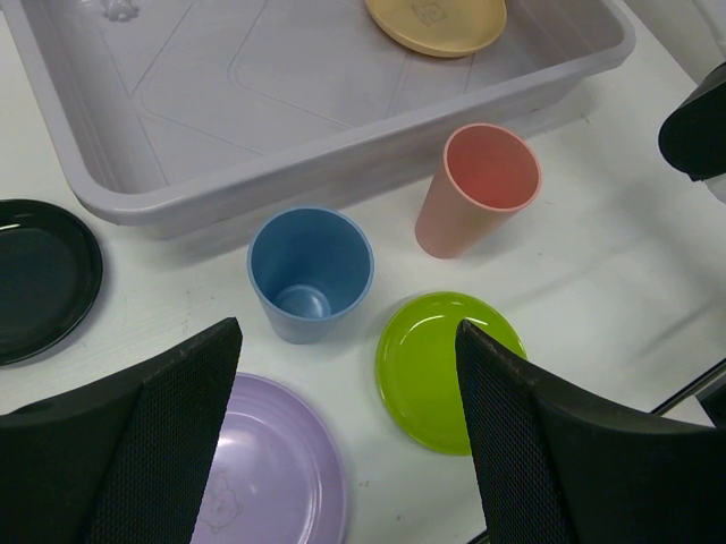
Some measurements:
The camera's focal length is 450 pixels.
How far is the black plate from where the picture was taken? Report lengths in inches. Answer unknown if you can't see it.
15.1 in

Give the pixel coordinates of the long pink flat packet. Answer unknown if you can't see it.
unknown

